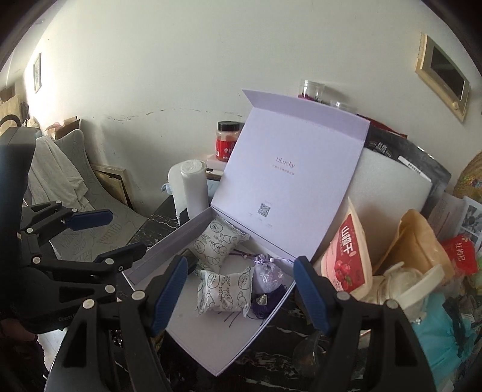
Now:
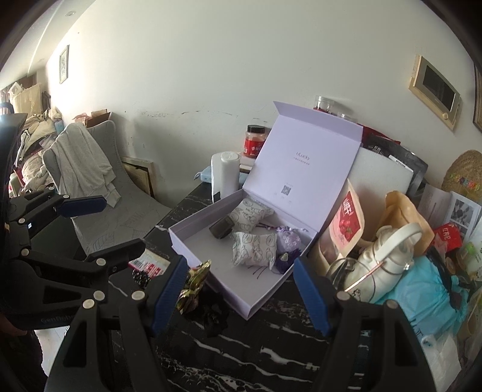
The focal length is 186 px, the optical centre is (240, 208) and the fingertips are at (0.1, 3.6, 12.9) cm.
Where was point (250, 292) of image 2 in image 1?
[220, 343]
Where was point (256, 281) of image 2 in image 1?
[228, 330]
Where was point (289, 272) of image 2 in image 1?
[270, 317]
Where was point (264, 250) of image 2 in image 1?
[235, 295]
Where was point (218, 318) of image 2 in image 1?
[184, 375]
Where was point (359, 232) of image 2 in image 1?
[362, 286]
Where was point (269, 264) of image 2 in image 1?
[243, 311]
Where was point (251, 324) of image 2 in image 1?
[222, 380]
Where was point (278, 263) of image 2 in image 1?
[255, 307]
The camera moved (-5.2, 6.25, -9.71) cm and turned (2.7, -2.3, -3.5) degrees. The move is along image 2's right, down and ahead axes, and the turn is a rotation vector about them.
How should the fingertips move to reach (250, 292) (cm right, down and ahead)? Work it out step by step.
In image 1: (220, 343)
Lens distortion: too large to triangulate
Depth ≈ 31.6 cm
Right of the camera ≈ 1.8 cm
Down from the camera ≈ 15.4 cm
From the fingertips = (right, down, depth) - fingertips = (1.8, 15.4, 31.6) - (0.1, 3.6, 12.9) = (1.7, 11.8, 18.7) cm
Between the fingers? no
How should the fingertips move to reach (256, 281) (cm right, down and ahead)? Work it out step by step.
In image 1: (228, 330)
Lens distortion: too large to triangulate
Depth ≈ 33.5 cm
Right of the camera ≈ 3.1 cm
Down from the camera ≈ 14.1 cm
From the fingertips = (right, down, depth) - fingertips = (3.1, 14.1, 33.5) - (0.1, 3.6, 12.9) = (3.0, 10.5, 20.6) cm
Between the fingers? no
